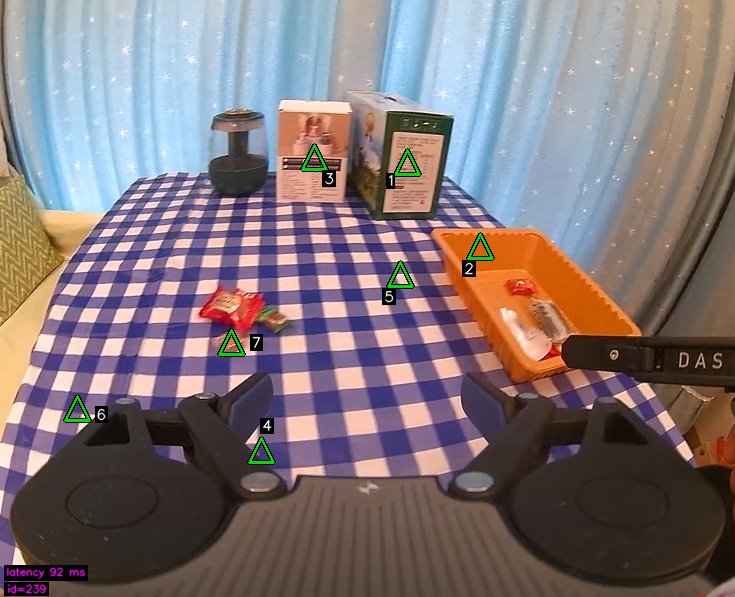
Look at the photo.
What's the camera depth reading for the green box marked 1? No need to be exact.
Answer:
About 60 cm.
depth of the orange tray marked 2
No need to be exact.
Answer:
About 54 cm.
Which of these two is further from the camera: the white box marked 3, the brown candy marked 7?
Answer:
The white box.
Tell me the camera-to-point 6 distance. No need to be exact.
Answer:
About 28 cm.
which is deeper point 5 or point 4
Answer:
Point 5.
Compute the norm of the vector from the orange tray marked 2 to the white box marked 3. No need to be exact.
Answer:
About 34 cm.
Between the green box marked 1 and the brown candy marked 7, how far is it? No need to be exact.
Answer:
About 42 cm.
